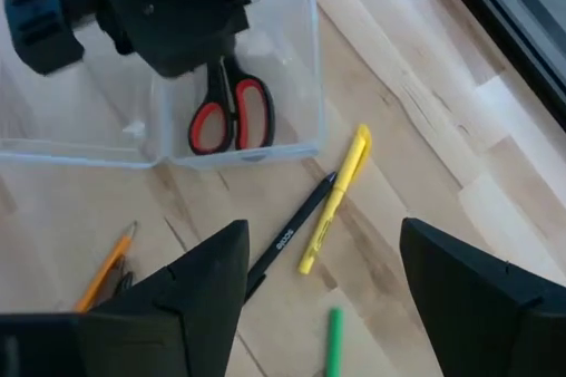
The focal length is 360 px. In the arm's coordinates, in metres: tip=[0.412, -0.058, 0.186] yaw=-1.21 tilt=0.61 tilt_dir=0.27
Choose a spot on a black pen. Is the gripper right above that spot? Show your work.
Black pen: at (286, 238)
Going straight down, the gripper lands at: (295, 258)
Offset right in the image: about -0.008 m
Offset up in the image: about 0.017 m
Image right, in the arm's axes = (cos(yaw), sin(yaw)) = (cos(-1.21), sin(-1.21)) = (0.353, -0.936)
Image up, in the arm's axes = (-sin(yaw), cos(yaw)) = (0.936, 0.353)
Move = offset right * image right + offset up * image up = -0.008 * (0.353, -0.936) + 0.017 * (0.936, 0.353) = (0.013, 0.013) m
Goal = tip + move = (0.412, -0.058) + (0.013, 0.013) = (0.425, -0.045) m
Length of the move = sqrt(0.013^2 + 0.013^2) = 0.018 m
Lined up (within 0.02 m)? 0.018 < 0.02, so yes
